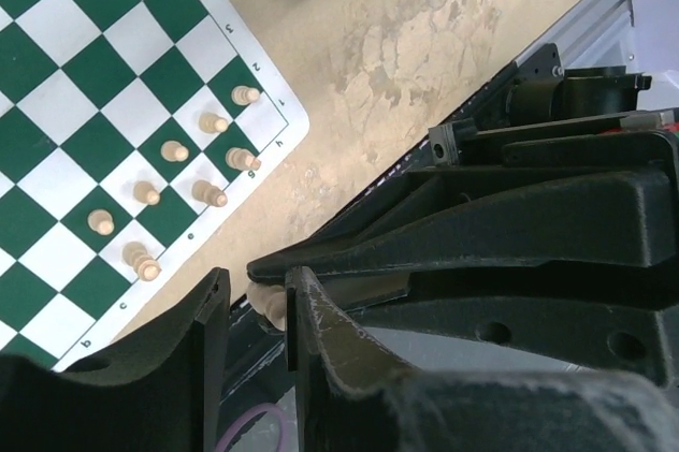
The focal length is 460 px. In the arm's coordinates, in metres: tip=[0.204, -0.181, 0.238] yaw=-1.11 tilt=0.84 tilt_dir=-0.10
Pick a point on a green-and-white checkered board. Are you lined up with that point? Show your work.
Green-and-white checkered board: at (39, 55)
Where the gripper would land if lowered vertically: (119, 192)
Offset right in the image: about -0.046 m
Offset up in the image: about 0.093 m
Image right, in the arm's axes = (cos(yaw), sin(yaw)) = (cos(-1.11), sin(-1.11)) = (0.445, -0.896)
Image up, in the arm's axes = (-sin(yaw), cos(yaw)) = (0.896, 0.445)
Move = offset right * image right + offset up * image up = -0.046 * (0.445, -0.896) + 0.093 * (0.896, 0.445) = (0.063, 0.083) m
New position = tip + move = (0.204, -0.181) + (0.063, 0.083) = (0.267, -0.098) m
Distance to move = sqrt(0.063^2 + 0.083^2) = 0.104 m
Lined up (within 0.02 m)? 0.104 >= 0.02, so no
